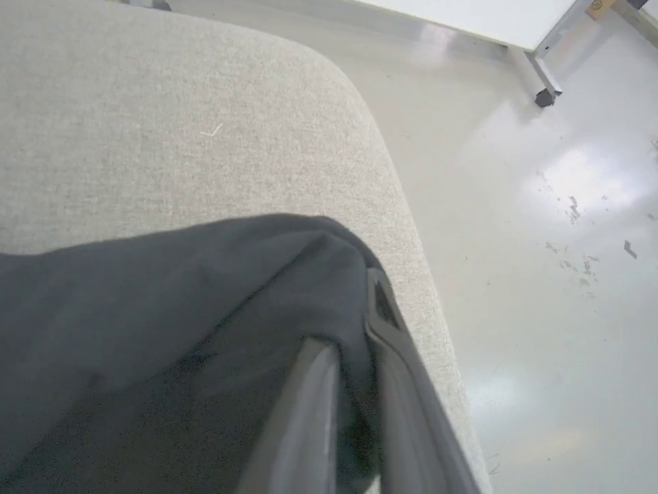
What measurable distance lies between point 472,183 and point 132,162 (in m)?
0.741

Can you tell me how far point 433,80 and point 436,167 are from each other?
1.013 ft

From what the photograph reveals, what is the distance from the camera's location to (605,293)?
2.445 ft

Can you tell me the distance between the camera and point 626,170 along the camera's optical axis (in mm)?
1025

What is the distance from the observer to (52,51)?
0.183 metres

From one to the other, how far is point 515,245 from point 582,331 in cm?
22.2

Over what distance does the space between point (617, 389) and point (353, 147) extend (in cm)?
77.9

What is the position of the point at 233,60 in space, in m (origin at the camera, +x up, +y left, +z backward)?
(0.127, 0.065, -0.231)

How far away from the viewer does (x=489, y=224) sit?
28.56 inches

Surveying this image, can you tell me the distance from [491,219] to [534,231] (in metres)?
0.125

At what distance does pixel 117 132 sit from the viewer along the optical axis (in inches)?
6.90

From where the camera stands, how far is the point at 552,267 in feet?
2.388

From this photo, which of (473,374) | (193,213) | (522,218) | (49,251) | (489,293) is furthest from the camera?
(522,218)

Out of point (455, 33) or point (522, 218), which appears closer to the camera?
point (522, 218)

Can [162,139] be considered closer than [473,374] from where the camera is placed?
Yes

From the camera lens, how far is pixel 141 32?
214 mm

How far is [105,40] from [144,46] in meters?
0.021

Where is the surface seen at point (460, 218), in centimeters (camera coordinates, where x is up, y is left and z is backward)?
(6.0, -28.1, -70.7)

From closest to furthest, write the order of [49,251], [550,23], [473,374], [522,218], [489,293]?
[49,251]
[473,374]
[489,293]
[522,218]
[550,23]

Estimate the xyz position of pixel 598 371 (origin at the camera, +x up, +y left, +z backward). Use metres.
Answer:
(-0.251, -0.542, -0.642)

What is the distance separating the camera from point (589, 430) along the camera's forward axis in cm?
58.0

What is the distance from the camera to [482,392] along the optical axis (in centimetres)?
55.4

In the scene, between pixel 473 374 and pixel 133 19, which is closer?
pixel 133 19
